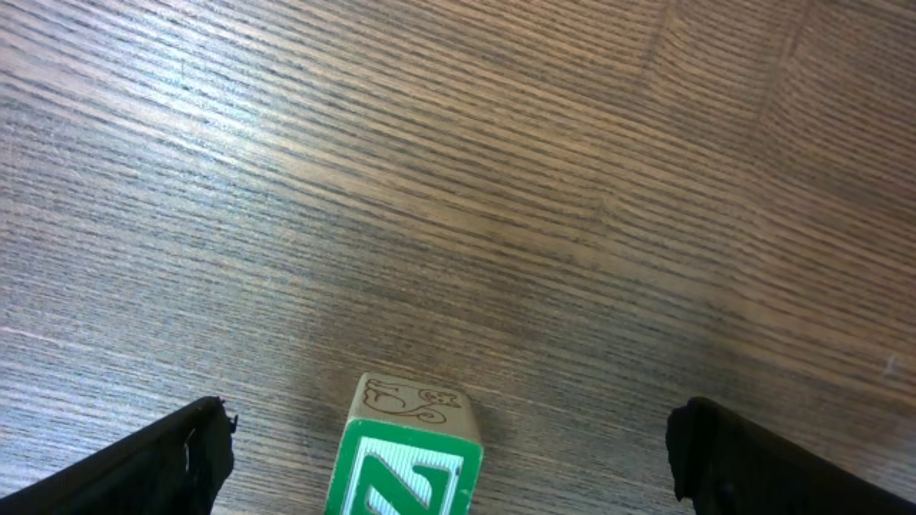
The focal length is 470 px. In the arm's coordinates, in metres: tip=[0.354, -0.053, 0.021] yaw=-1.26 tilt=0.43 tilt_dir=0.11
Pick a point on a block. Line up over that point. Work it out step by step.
Block: at (411, 449)
Spot straight below the gripper: (452, 408)
Gap right in the image: about -0.008 m
Gap up in the image: about -0.006 m
Image right, in the arm's axes = (cos(yaw), sin(yaw)) = (cos(-1.26), sin(-1.26)) = (0.306, -0.952)
Image up, in the arm's axes = (-sin(yaw), cos(yaw)) = (0.952, 0.306)
Move = gap right * image right + gap up * image up = -0.008 * (0.306, -0.952) + (-0.006) * (0.952, 0.306) = (-0.008, 0.006) m
New position = tip + move = (0.354, -0.053) + (-0.008, 0.006) = (0.346, -0.047) m
Length of the move = sqrt((-0.008)^2 + 0.006^2) = 0.010 m
Lined up before the move (within 0.02 m)? 0.010 < 0.02, so yes
